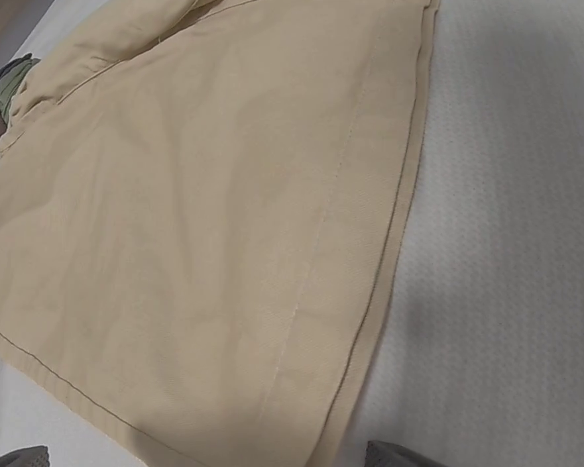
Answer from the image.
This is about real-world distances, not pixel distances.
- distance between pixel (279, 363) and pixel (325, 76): 11.7 cm
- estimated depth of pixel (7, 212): 23.7 cm
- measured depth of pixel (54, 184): 21.2 cm
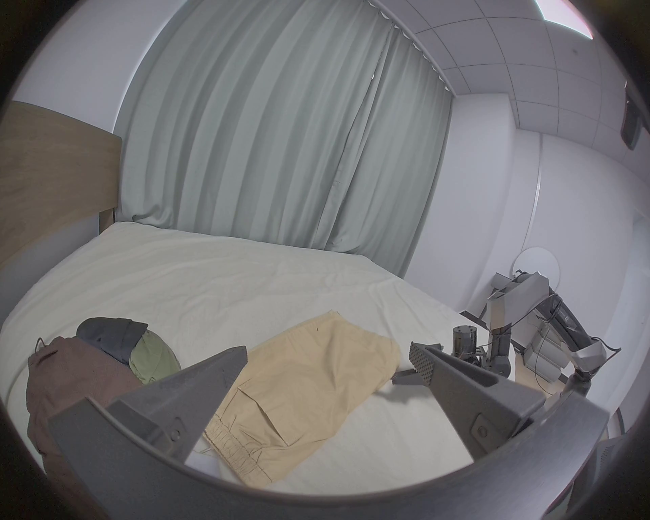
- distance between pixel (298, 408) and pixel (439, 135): 261.0 cm
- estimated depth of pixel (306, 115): 95.2 cm
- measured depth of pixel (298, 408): 21.6 cm
